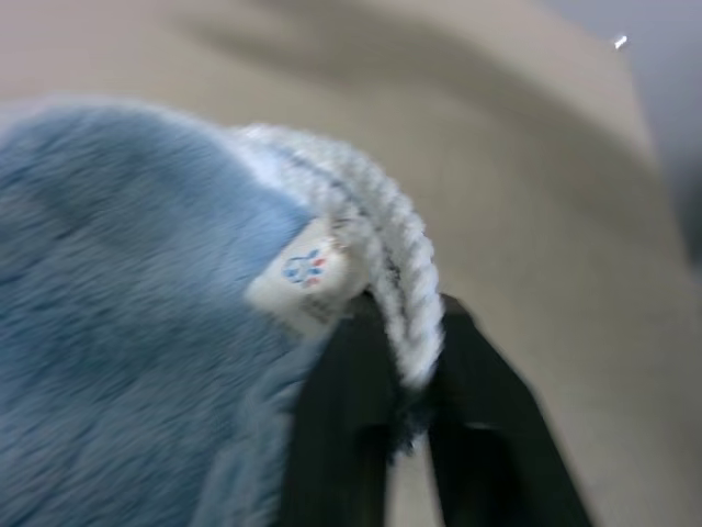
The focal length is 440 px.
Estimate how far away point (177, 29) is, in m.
0.186
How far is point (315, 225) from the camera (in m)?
0.109
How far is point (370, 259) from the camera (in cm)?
8.9
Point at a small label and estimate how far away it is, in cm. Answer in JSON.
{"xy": [305, 286], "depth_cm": 10.6}
